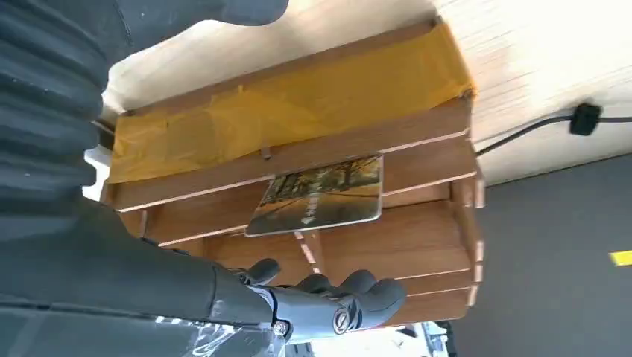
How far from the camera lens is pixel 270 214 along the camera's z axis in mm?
133

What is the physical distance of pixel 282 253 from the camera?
0.815 ft

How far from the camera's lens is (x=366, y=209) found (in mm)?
115

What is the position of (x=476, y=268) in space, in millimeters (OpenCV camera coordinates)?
(102, 56, 204)

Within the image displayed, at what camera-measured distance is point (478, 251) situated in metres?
0.193

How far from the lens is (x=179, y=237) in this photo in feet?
0.643

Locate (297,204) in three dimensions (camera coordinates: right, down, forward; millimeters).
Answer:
(-8, 10, 132)

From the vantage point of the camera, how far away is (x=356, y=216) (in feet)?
0.373

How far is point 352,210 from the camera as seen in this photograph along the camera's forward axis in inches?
4.61

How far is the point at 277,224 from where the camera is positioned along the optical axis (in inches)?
4.90

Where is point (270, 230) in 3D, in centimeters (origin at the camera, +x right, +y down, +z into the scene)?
(-1.7, 1.9, 12.2)

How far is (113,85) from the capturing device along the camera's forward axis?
0.618ft
